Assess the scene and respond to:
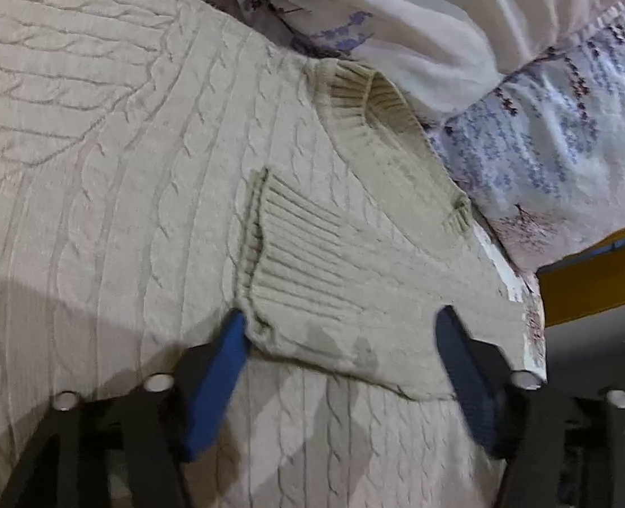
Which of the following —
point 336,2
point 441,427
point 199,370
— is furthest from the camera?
point 441,427

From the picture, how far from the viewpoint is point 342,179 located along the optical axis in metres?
0.190

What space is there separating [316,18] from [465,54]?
0.332ft

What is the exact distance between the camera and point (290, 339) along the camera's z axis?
13.4cm

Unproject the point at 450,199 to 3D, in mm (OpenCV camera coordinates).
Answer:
(130, -51, 305)

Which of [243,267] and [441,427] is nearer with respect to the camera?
[243,267]

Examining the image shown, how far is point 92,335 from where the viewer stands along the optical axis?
81mm

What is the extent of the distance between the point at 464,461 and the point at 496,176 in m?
0.271

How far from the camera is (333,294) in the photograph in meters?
0.161

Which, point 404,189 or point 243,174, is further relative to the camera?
point 404,189

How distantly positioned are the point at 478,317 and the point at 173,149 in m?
0.282

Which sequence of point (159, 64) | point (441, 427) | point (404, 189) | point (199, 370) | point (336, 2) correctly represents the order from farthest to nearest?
point (404, 189)
point (441, 427)
point (336, 2)
point (159, 64)
point (199, 370)

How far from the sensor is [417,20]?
0.513ft

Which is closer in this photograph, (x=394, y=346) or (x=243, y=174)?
(x=243, y=174)

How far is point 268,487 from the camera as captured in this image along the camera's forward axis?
0.345ft

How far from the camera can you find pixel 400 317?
197 millimetres

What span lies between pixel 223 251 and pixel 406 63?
15.5 centimetres

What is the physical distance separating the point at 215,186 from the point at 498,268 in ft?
1.361

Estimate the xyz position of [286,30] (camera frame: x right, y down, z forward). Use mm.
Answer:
(-19, -135, 179)

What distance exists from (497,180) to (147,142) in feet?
1.078

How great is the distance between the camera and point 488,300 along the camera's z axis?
0.315 metres

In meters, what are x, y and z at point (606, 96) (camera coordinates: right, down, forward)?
(0.290, -0.153, 0.223)

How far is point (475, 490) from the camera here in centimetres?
21.1
